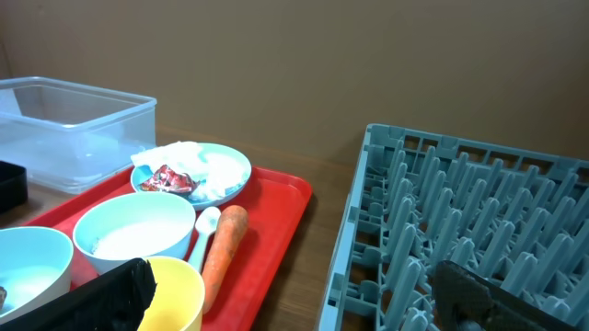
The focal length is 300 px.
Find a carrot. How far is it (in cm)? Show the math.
Position in the image: (224, 248)
Edge pixels: (207, 255), (230, 263)
Size in pixels = √((230 - 207)² + (263 - 255)²) = 24 px
True size ≈ 2.7 cm
Distance from the camera = focal length × true size / size in pixels = 300 × 2.7 / 24 = 33.8 cm
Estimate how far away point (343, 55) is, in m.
0.544
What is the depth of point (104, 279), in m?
0.074
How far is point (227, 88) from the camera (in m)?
0.640
